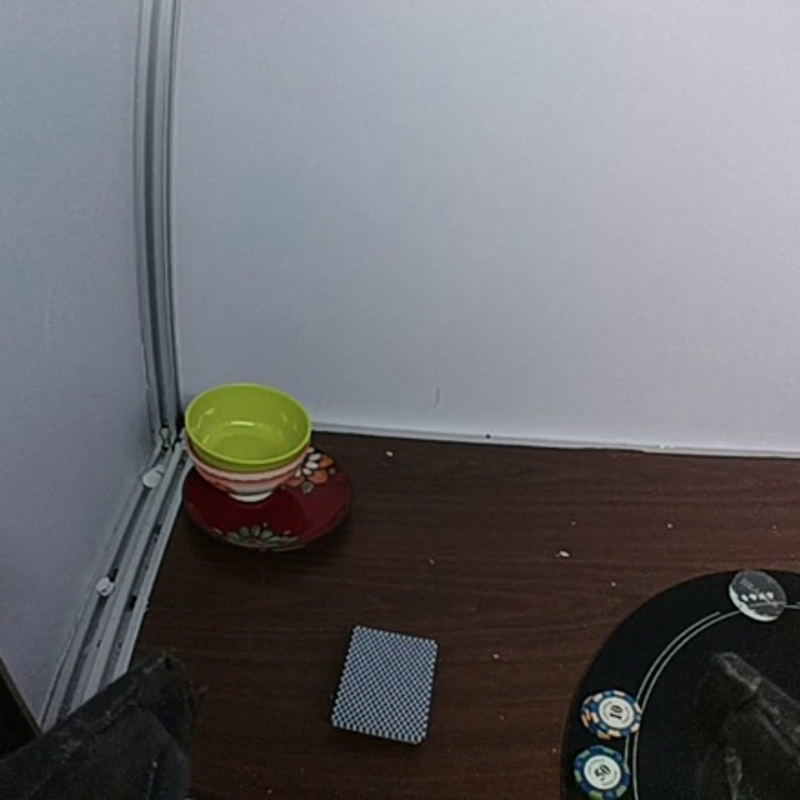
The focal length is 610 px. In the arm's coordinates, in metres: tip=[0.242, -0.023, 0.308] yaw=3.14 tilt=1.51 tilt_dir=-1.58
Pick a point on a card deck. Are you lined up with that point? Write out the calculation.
Card deck: at (386, 684)
Where the gripper would land if it went straight down: below the picture
Error right in the picture ~ 0.001 m
Error up in the picture ~ 0.187 m
Picture right, in the arm's axes = (cos(yaw), sin(yaw)) = (cos(3.14), sin(3.14)) = (-1.000, 0.002)
Picture up, in the arm's axes = (-sin(yaw), cos(yaw)) = (-0.002, -1.000)
Move = error right * picture right + error up * picture up = 0.001 * (-1.000, 0.002) + 0.187 * (-0.002, -1.000) = (-0.001, -0.187) m
New position = tip + move = (0.242, -0.023) + (-0.001, -0.187) = (0.241, -0.210) m
Distance to move = sqrt((-0.001)**2 + (-0.187)**2) = 0.187 m
Lined up (within 0.02 m)? 0.187 >= 0.02, so no
